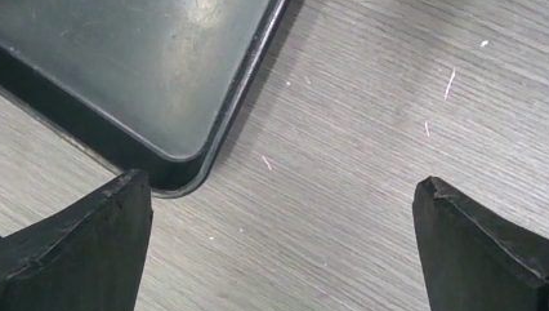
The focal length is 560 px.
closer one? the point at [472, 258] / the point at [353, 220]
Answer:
The point at [472, 258] is closer to the camera.
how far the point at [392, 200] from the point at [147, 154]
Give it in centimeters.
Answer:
15.3 cm
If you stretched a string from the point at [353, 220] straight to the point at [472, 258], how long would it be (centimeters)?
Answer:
Looks like 21.6 cm.
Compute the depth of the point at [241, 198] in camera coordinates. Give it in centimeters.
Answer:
It's about 34.3 cm away.
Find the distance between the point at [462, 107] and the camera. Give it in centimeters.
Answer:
Depth: 27.1 cm.
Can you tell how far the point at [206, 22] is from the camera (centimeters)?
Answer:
The depth is 30.9 cm.
